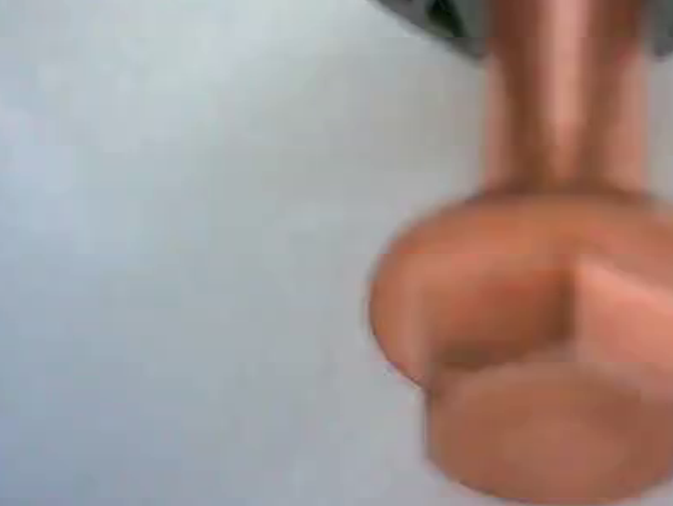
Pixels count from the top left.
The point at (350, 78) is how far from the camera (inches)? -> Somewhere near 5.0 inches.
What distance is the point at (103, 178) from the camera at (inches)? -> 5.8 inches from the camera.
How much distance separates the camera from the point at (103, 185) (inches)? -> 5.9 inches, roughly.
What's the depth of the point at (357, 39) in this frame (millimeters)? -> Somewhere near 123 millimeters.
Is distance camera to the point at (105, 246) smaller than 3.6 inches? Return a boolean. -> False
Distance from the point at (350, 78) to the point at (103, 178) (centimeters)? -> That's roughly 5.4 centimeters.
